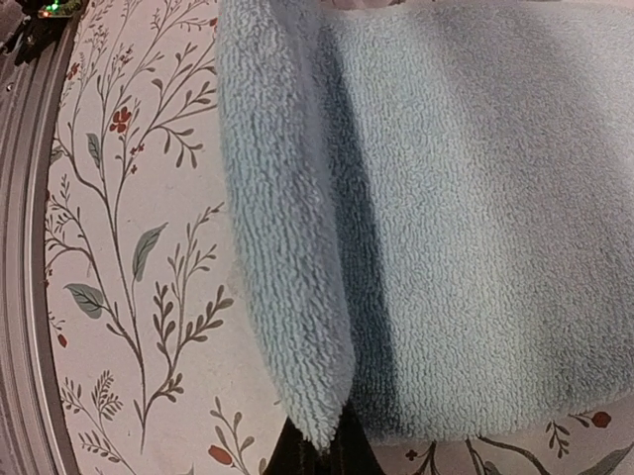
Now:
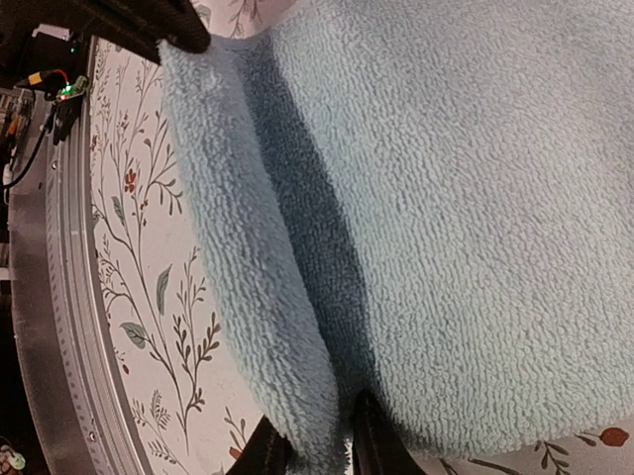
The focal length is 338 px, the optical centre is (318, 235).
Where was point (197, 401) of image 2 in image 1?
[172, 389]
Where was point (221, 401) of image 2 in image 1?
[210, 390]
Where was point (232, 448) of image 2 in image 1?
[214, 447]
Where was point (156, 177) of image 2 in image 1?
[162, 122]
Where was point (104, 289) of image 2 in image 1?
[49, 239]
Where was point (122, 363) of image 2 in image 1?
[58, 333]
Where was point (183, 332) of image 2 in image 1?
[168, 304]
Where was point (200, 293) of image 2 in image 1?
[206, 261]
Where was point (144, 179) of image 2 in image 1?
[143, 121]
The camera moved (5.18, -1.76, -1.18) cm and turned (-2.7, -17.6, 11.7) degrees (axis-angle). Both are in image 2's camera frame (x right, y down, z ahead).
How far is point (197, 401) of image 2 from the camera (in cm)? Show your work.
Match in image 1: (172, 389)
Lens distortion: too large to triangulate
Depth ≈ 14.5 cm
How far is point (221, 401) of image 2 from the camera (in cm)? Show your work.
Match in image 1: (210, 390)
Lens distortion: too large to triangulate
Depth ≈ 13.6 cm
